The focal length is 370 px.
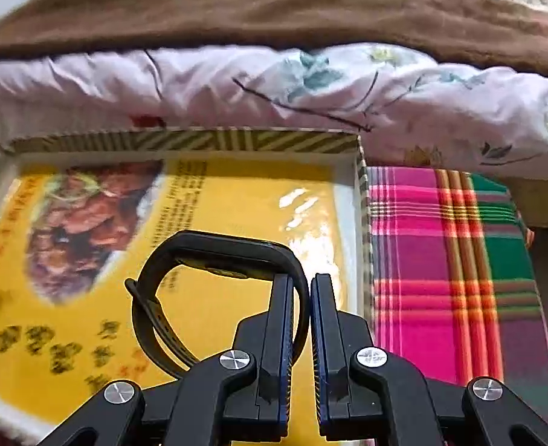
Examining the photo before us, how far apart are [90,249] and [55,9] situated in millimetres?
679

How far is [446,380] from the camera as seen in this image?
17.9 cm

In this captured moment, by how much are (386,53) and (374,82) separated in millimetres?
66

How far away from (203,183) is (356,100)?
254 millimetres

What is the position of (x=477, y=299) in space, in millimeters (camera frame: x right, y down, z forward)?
(126, 50, 204)

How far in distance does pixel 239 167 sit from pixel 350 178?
3.26 inches

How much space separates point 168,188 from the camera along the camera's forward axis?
0.902ft

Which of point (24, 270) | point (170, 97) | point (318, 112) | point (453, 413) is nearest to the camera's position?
point (453, 413)

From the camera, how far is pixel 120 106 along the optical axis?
520 mm

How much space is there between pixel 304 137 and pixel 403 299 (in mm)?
129

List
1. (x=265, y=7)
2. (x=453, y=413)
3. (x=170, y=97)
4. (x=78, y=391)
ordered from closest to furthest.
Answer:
(x=453, y=413) → (x=78, y=391) → (x=170, y=97) → (x=265, y=7)

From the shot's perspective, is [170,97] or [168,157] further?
[170,97]

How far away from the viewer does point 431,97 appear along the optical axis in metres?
0.41

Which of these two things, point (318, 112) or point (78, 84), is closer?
point (318, 112)

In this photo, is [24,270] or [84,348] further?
[24,270]

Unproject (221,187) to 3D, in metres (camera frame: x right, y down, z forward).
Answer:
(-0.039, -0.025, 0.271)

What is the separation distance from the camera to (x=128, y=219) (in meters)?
0.26

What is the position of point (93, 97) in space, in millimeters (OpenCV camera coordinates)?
(-291, -193, 518)

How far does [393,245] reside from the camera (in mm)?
235

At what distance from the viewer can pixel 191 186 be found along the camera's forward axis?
0.900ft

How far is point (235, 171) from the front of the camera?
0.28 m

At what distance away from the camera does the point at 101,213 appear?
0.873 feet

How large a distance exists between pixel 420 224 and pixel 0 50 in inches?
30.67
